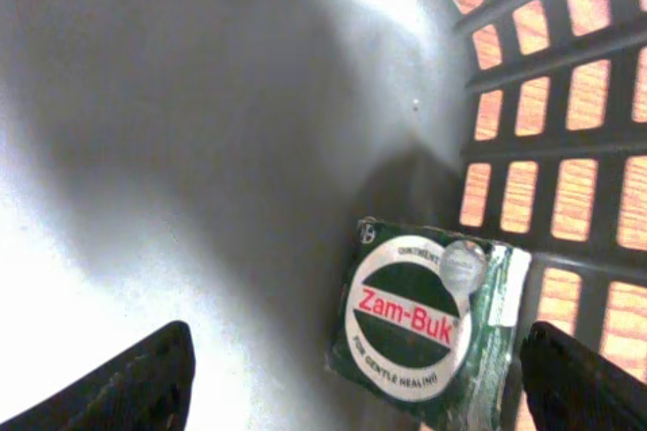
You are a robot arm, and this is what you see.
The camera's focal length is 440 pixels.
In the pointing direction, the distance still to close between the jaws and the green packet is four centimetres.
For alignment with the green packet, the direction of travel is right.
